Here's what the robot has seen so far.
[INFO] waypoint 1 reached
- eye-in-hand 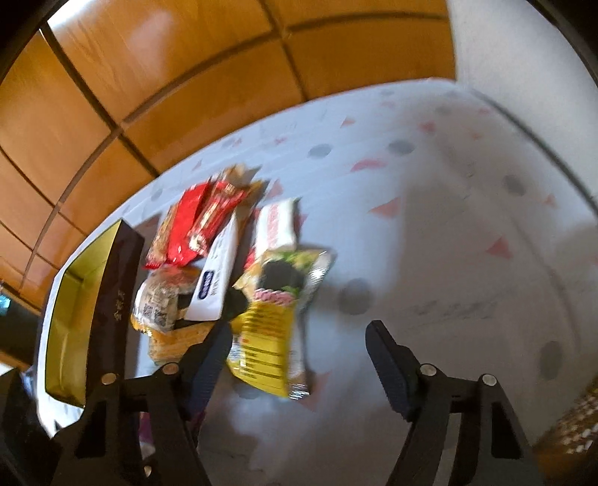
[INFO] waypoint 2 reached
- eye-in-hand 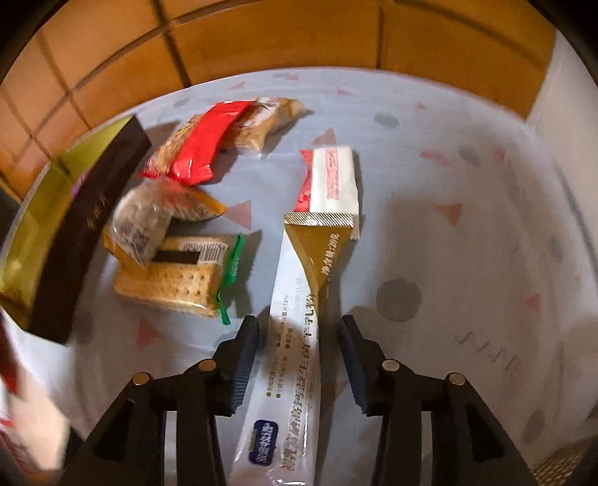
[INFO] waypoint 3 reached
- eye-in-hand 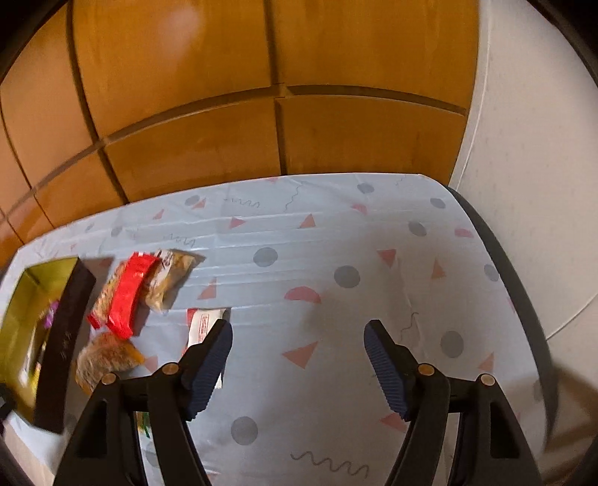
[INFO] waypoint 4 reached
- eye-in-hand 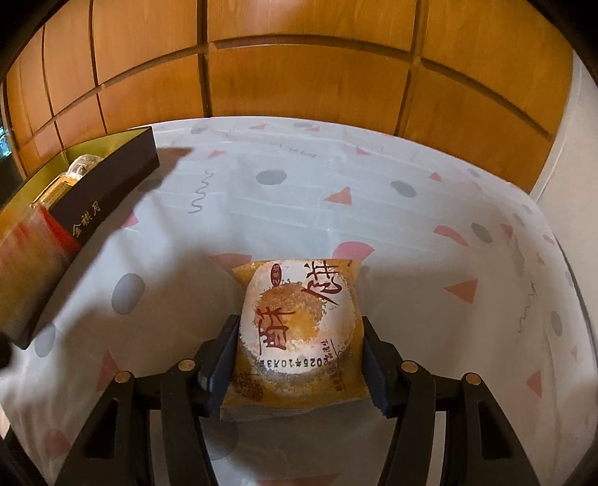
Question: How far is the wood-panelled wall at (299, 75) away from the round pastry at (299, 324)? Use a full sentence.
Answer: A string stretched from the wood-panelled wall at (299, 75) to the round pastry at (299, 324) would measure 0.414 metres.

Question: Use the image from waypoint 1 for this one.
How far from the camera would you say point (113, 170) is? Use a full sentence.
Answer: Point (113, 170) is at a depth of 0.400 metres.

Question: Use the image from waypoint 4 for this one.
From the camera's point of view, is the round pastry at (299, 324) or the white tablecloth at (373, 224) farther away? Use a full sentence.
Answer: Of the white tablecloth at (373, 224) and the round pastry at (299, 324), the more remote from the camera is the white tablecloth.

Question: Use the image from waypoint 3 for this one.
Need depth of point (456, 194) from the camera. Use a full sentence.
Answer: The depth of point (456, 194) is 0.417 metres.

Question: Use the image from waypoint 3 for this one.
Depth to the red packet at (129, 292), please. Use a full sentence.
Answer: Along the camera's viewing axis, the red packet at (129, 292) is 0.231 metres out.

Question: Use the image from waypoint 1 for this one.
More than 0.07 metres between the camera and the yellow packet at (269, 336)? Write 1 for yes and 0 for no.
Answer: 1

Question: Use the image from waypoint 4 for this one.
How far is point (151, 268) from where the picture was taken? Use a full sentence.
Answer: Point (151, 268) lies at roughly 0.140 metres from the camera.

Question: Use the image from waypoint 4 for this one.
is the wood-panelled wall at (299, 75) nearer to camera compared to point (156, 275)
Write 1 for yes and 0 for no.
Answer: 0

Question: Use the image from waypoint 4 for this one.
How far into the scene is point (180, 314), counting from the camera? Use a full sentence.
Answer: From the lens, point (180, 314) is about 0.121 metres away.

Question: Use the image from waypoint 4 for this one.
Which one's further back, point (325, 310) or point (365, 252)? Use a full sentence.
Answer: Of point (325, 310) and point (365, 252), the more distant from the viewpoint is point (365, 252).

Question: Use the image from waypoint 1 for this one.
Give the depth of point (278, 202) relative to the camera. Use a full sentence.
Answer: The camera's distance to point (278, 202) comes out to 0.246 metres.

